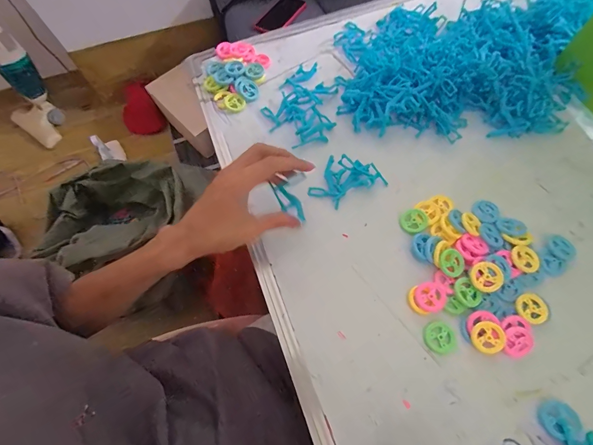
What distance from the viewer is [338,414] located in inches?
11.42

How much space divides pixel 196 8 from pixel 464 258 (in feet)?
3.710

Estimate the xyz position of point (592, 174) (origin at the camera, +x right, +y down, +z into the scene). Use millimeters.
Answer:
(367, -60, 380)

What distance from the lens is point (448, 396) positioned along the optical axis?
29.1cm

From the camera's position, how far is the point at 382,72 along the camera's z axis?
0.402 m

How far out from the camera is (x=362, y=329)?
1.055ft

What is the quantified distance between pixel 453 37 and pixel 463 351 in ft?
1.345

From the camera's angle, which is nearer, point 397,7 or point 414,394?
point 414,394

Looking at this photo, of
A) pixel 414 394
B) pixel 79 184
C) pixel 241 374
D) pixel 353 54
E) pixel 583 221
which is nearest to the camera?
pixel 414 394

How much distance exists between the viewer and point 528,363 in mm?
296

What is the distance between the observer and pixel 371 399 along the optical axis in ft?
0.963

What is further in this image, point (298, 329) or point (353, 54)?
point (353, 54)

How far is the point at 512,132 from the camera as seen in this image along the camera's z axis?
395mm

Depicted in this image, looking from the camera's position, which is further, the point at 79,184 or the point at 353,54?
the point at 79,184

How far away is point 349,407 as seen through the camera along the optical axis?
292 mm

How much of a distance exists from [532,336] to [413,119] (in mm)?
279

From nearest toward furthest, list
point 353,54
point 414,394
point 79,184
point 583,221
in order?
1. point 414,394
2. point 583,221
3. point 353,54
4. point 79,184

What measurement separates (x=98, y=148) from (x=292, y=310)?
106.0cm

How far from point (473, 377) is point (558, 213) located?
22.1 centimetres

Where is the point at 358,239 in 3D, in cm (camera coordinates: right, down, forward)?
(7.2, 1.9, 35.6)

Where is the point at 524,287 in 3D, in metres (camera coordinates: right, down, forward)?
(0.241, 0.069, 0.325)

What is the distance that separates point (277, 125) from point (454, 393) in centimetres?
37.5

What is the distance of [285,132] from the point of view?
41.7 centimetres
